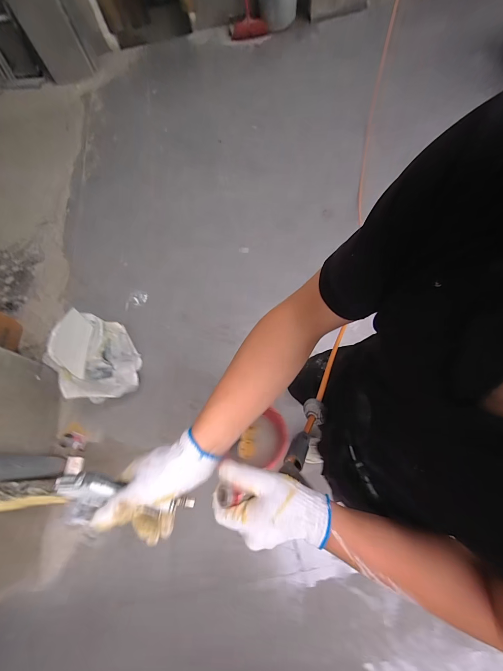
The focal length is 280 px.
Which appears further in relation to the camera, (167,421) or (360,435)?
(167,421)

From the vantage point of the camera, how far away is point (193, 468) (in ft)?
1.133

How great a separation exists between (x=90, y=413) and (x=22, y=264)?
1.222m

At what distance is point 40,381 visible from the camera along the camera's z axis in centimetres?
141.2

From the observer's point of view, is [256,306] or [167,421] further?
[256,306]

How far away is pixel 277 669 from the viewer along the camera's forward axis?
109.4 cm

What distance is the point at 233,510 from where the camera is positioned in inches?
13.26

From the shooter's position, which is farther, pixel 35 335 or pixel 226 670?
pixel 35 335

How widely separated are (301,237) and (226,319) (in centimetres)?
69.9

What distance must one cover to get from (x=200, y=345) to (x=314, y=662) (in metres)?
1.407

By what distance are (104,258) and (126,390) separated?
853 millimetres

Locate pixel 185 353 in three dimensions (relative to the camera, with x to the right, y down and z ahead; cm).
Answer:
(-36.8, 10.1, 158.0)

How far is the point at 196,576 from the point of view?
120.2cm

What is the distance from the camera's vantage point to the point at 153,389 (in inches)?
57.43

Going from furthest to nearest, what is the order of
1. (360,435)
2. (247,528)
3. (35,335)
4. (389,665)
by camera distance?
1. (35,335)
2. (389,665)
3. (360,435)
4. (247,528)

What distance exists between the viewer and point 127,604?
45.73 inches

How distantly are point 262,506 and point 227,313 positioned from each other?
139.5 centimetres

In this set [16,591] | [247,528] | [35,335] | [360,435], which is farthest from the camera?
[35,335]

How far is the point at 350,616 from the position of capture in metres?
1.066

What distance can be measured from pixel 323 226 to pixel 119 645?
222.5cm

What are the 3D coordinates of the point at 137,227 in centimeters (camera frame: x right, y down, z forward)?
(-72.6, -68.7, 180.6)

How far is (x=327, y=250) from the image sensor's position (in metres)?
1.804

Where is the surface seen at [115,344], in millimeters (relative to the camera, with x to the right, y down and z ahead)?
(-648, 45, 1348)
